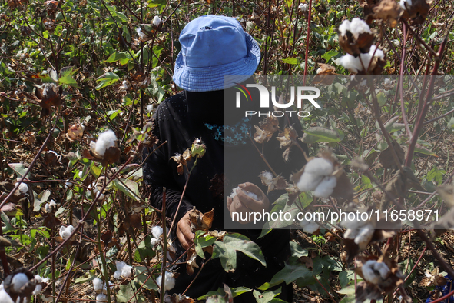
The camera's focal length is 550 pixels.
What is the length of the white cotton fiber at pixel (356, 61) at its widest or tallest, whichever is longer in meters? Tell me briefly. Best guess, 0.09m.
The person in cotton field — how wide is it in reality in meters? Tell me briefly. About 0.57m.
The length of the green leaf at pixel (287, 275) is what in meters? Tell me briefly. Estimated 0.16m.
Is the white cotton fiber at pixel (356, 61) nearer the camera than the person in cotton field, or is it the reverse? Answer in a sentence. The nearer one is the white cotton fiber.
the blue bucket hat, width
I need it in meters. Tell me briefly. Something like 0.30m.
